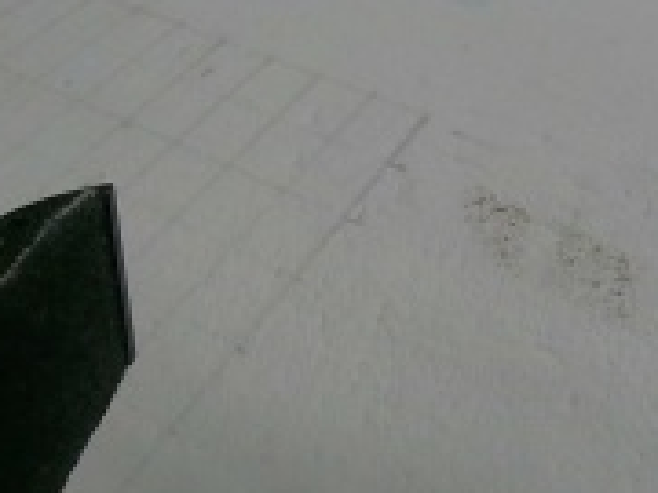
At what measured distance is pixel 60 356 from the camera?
8.5cm

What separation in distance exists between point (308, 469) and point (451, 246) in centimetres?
6.9

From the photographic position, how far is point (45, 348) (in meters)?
0.082

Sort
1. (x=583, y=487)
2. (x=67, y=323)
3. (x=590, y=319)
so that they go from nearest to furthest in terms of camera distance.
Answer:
1. (x=67, y=323)
2. (x=583, y=487)
3. (x=590, y=319)

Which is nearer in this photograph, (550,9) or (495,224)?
(495,224)

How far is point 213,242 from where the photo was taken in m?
0.211

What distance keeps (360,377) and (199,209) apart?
0.225 ft

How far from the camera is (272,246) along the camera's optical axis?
209mm

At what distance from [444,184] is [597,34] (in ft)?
0.301

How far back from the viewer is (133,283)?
20.4 cm

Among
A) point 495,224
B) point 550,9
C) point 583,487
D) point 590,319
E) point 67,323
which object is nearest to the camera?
point 67,323

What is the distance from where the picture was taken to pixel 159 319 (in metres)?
0.196

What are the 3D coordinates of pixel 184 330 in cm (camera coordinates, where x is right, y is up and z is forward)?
(-3.4, -2.0, 19.3)

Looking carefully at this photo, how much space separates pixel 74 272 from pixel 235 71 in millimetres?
180

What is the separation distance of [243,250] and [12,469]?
0.439ft

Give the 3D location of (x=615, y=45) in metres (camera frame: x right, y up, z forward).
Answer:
(0.097, 0.068, 0.258)

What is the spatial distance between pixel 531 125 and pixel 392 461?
11.4 cm

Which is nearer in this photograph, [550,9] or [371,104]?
[371,104]

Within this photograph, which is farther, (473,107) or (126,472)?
(473,107)

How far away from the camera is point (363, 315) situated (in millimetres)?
193

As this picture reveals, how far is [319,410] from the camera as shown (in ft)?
0.584

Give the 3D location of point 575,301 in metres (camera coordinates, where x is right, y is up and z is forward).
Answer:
(0.061, -0.013, 0.192)

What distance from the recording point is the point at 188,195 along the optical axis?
0.223 meters
